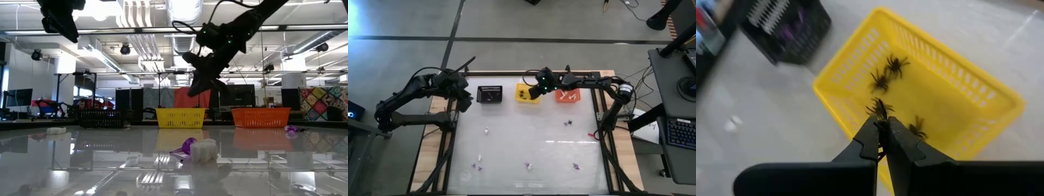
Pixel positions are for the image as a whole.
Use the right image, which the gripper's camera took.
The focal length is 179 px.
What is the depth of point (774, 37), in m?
0.336
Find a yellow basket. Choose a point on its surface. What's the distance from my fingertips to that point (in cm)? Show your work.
Where the fingertips would meet: at (885, 127), depth ~ 10.9 cm
Yellow basket: at (979, 92), depth ~ 14.9 cm
Forward = object depth - fingertip depth = 14.9 - 10.9 = 4.0 cm
Right of the fingertips ~ 8.2 cm
Down from the fingertips ~ -2.2 cm
Straight-line distance = sqrt(forward**2 + right**2 + down**2) = sqrt(4.0**2 + 8.2**2 + (-2.2)**2) = 9.4 cm
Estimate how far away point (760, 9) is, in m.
0.314
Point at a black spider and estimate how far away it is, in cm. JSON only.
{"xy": [879, 108], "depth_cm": 21.3}
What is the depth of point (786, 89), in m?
0.302
